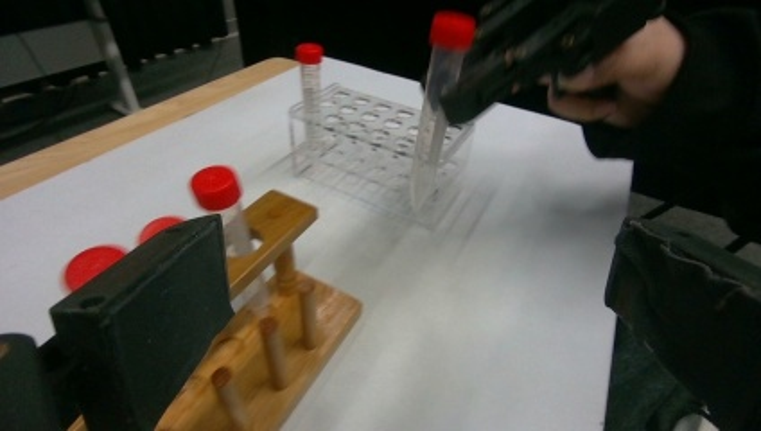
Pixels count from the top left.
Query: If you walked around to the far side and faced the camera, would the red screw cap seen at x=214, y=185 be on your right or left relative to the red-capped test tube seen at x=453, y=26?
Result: right
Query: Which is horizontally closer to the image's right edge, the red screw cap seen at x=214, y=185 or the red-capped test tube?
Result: the red-capped test tube
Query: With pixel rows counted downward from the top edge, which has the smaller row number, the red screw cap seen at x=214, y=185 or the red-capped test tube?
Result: the red-capped test tube
